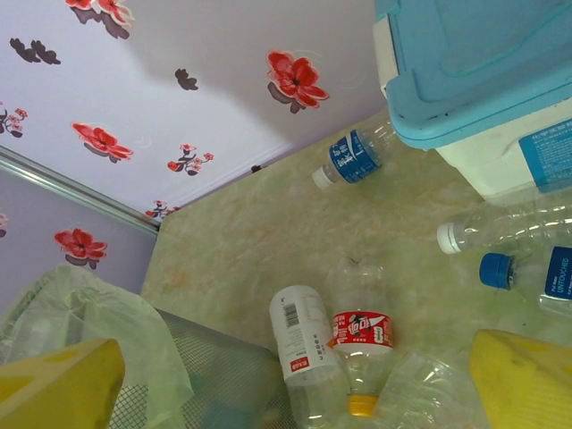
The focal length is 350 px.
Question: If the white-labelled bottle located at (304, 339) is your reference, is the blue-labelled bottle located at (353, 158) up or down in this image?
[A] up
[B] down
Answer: [A] up

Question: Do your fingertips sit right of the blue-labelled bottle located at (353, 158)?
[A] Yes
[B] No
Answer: [B] No

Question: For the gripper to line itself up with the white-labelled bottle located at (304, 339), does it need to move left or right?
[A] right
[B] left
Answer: [A] right

